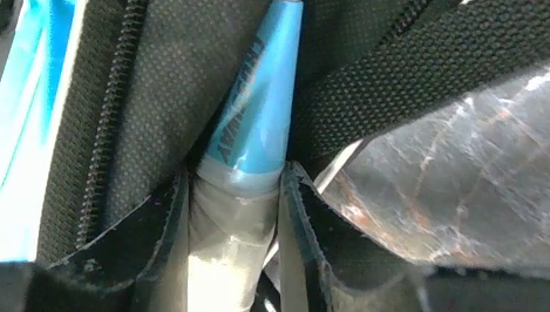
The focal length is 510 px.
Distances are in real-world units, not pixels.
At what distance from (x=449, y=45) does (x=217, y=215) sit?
0.069 metres

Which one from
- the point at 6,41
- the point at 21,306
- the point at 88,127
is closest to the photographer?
the point at 21,306

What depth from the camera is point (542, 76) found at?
0.112 m

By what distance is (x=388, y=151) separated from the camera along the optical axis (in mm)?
137

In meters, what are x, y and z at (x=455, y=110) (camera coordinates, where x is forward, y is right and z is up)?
(0.125, 0.043, 0.011)

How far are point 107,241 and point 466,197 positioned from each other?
0.087m

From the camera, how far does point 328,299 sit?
0.061 metres

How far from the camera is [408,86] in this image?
0.409 ft

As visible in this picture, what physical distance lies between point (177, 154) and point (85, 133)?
0.070 feet

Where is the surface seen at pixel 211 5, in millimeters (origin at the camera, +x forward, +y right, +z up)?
(102, -13, 31)

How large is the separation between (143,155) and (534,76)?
3.48 inches

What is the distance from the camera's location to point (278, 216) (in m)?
0.134

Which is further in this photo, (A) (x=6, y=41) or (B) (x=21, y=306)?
(A) (x=6, y=41)

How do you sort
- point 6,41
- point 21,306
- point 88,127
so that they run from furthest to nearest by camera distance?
point 6,41 → point 88,127 → point 21,306

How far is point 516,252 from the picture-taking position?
126 millimetres

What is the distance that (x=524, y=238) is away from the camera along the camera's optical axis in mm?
124

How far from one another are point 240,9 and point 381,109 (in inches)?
1.83

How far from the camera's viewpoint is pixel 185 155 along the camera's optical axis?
0.396ft

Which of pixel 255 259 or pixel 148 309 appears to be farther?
pixel 255 259

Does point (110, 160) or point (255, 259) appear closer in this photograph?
point (110, 160)

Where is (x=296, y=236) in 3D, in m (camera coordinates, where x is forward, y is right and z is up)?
(0.093, 0.004, -0.014)

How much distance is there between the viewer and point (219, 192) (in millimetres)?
127
